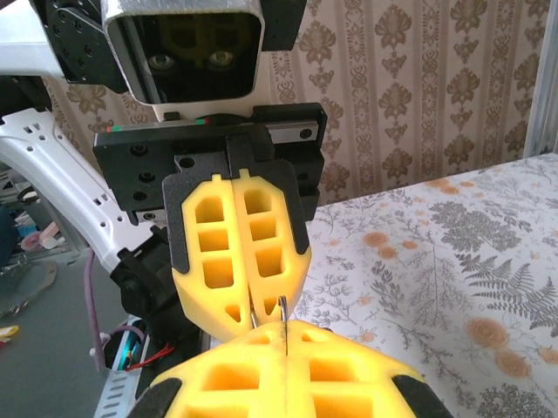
<question>What depth would a depth sensor at the camera report for point 237,284?</question>
<answer>11.8 centimetres</answer>
<question>So how far away from us is point 52,328 in this picture?</question>
<answer>51.8 centimetres</answer>
<question>Roughly how far is point 437,62 from point 357,370 in the actual scene?</question>
<answer>72.3 centimetres</answer>
<question>Point 357,370 and point 437,62: which is further from the camera?</question>
<answer>point 437,62</answer>
<question>If I'm looking through this camera, how far away is point 34,279?</question>
<answer>64.1 centimetres</answer>
<question>Can you tell how far point 526,111 is from the camera?</question>
<answer>72.5 centimetres</answer>
<question>In this photo, does point 385,95 lie less than 37 centimetres from the point the shot was taken from? (yes/no)</question>
<answer>no</answer>
